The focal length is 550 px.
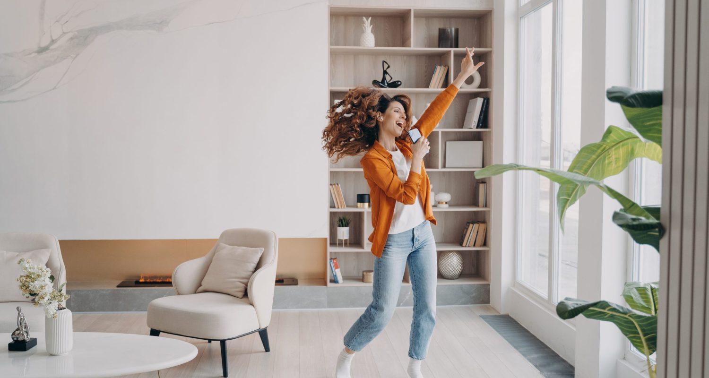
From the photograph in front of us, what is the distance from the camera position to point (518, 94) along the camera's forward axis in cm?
431

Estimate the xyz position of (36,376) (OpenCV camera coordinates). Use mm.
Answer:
(-1223, 721, 2117)

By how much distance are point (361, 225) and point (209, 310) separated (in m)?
1.94

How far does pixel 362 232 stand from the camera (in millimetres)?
4660

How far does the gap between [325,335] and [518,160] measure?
201 centimetres

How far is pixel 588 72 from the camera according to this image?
2953 mm

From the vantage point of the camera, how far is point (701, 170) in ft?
3.18

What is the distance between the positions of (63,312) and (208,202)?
2.02 metres

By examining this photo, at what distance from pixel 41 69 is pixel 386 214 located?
3094 mm

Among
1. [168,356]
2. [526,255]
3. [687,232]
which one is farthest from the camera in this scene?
[526,255]

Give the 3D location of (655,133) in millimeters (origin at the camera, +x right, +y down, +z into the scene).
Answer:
(637, -116, 1163)

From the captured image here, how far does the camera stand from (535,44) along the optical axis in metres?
4.02

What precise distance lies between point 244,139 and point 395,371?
216cm

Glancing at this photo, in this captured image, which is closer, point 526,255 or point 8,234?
point 8,234

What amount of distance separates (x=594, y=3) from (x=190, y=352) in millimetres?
2663

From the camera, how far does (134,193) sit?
4.30 metres

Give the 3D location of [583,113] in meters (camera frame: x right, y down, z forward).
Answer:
(1.25, -0.41, 3.01)

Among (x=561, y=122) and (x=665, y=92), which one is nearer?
(x=665, y=92)

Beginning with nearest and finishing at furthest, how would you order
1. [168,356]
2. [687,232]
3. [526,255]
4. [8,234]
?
[687,232]
[168,356]
[8,234]
[526,255]

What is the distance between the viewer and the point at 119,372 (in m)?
2.16

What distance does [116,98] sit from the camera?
13.9 ft

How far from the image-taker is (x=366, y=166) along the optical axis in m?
2.77

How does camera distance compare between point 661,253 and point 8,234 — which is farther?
point 8,234
